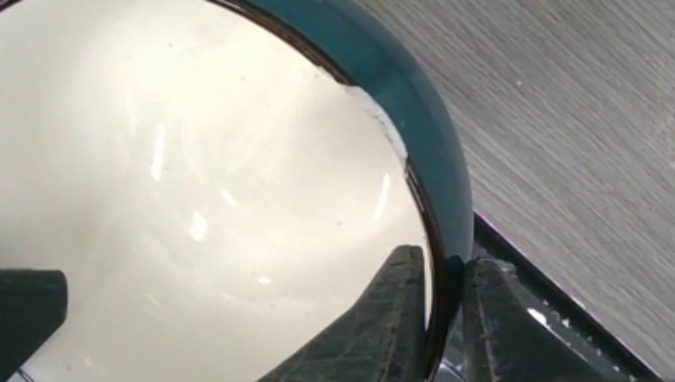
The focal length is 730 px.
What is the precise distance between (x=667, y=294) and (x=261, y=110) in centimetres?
23.0

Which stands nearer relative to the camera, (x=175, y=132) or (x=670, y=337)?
(x=175, y=132)

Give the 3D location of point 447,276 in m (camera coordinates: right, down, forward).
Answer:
(0.020, 0.015, 0.130)

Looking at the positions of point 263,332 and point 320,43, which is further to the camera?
point 263,332

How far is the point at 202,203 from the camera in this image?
0.626 ft

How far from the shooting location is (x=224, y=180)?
189 millimetres

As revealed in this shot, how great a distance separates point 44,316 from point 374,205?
80mm

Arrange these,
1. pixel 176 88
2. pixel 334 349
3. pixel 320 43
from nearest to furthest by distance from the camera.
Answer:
1. pixel 334 349
2. pixel 320 43
3. pixel 176 88

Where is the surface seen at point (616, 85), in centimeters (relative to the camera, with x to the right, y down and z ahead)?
(11.7, -4.5, 29.4)

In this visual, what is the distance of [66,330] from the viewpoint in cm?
18.5

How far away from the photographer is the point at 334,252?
7.40 inches

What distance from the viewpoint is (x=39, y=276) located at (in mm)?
180

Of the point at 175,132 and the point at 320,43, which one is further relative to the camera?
the point at 175,132

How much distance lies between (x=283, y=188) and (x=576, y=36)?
16.5 cm

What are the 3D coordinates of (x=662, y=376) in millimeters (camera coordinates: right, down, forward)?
(157, 90, 336)

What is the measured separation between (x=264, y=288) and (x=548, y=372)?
11.9 cm

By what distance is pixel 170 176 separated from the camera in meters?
0.188

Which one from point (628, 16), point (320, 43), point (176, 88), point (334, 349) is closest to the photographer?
point (334, 349)

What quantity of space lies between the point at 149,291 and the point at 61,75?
59 millimetres

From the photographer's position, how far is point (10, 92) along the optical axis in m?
0.160

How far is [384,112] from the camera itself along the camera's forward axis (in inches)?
4.95

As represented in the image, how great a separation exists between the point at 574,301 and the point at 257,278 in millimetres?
196

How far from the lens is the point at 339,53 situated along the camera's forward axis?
0.421ft
